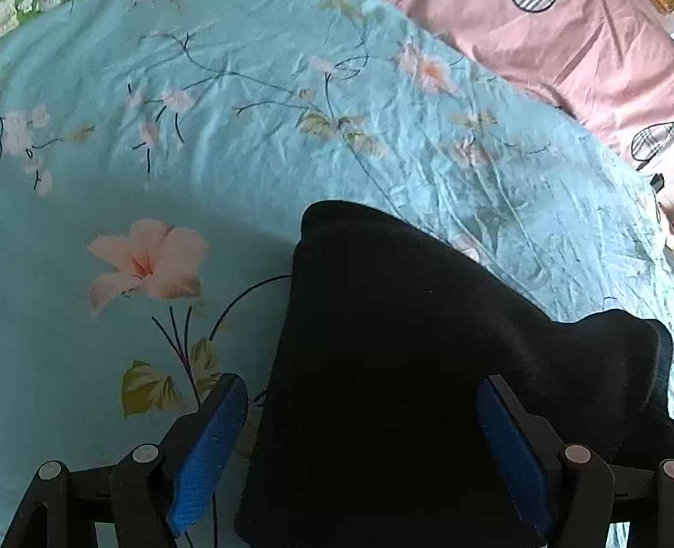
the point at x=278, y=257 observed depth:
20.6 cm
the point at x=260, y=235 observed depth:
21.0 cm
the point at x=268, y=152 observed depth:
24.6 cm
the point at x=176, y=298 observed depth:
16.8 cm
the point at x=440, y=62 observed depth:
44.2 cm
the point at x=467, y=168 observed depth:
34.7 cm
